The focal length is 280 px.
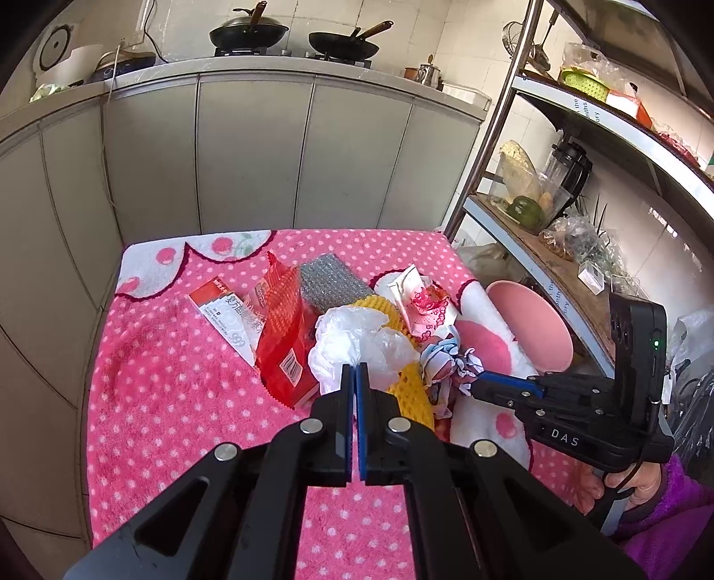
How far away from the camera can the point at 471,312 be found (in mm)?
364

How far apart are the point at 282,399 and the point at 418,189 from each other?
1.207 m

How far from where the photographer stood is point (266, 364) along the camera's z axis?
0.180m

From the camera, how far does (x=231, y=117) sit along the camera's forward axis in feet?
2.271

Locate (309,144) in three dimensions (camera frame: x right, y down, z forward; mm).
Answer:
(-164, -579, 873)

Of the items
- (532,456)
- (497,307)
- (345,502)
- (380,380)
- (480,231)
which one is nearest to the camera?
(380,380)

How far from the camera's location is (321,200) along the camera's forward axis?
107.5cm

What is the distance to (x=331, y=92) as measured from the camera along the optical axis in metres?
0.741

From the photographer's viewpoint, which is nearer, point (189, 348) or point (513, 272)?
point (189, 348)

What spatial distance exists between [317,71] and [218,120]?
366 mm

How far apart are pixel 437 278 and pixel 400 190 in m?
0.894

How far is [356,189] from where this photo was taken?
108.6 cm

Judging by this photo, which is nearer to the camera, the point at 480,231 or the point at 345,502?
the point at 345,502

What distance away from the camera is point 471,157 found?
1093 mm

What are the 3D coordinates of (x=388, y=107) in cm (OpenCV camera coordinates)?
(12.3, -73.7, 83.9)

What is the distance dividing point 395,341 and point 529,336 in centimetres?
54.3

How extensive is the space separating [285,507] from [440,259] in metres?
0.430

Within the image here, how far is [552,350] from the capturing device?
18.40 inches

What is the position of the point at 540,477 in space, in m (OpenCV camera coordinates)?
(0.196, 0.184, 0.199)

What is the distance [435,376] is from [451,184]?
1251 mm

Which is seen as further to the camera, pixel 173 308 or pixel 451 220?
pixel 451 220

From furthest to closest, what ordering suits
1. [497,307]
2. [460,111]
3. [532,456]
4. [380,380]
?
[460,111] > [497,307] > [532,456] > [380,380]

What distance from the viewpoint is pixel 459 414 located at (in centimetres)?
25.0
